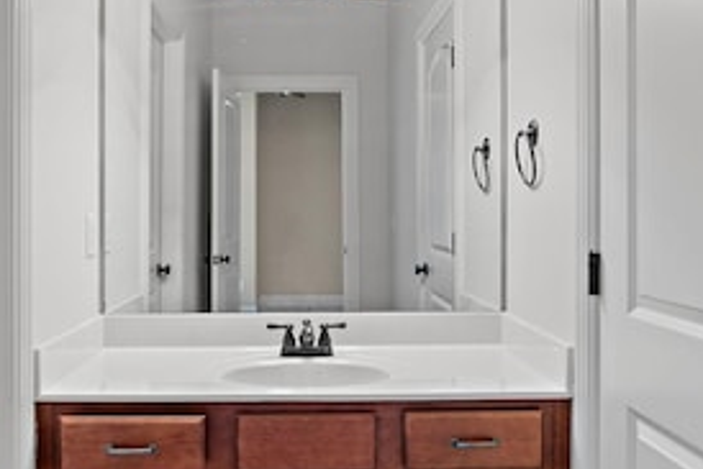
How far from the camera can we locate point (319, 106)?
119 inches

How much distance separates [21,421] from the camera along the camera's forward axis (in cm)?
212

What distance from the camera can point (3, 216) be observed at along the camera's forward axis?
6.64 feet

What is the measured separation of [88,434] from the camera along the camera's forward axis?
2279mm

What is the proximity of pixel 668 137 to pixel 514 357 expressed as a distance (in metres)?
1.10

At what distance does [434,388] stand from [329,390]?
24 cm

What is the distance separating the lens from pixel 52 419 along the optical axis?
89.3 inches

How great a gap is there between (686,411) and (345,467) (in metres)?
0.88

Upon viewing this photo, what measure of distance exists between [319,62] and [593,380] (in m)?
1.29

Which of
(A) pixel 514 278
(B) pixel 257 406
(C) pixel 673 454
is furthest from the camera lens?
(A) pixel 514 278

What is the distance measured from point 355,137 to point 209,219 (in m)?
0.48

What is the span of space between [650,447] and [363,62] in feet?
4.99

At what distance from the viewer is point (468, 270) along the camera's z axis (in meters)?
2.98

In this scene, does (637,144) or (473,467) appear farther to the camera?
(473,467)

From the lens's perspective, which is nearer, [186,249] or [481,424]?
[481,424]

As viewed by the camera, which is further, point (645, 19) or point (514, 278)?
point (514, 278)

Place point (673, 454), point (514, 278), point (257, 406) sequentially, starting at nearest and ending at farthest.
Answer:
1. point (673, 454)
2. point (257, 406)
3. point (514, 278)

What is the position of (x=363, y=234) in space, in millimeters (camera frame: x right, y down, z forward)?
(32, 0, 3039)

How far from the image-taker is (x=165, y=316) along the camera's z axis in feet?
9.62

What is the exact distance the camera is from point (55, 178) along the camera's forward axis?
2.37 meters

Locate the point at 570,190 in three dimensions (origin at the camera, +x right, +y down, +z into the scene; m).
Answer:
(0.47, -0.09, 2.28)

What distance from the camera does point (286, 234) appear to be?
301 cm

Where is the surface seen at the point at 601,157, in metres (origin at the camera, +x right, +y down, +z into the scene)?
(0.50, -0.15, 2.13)
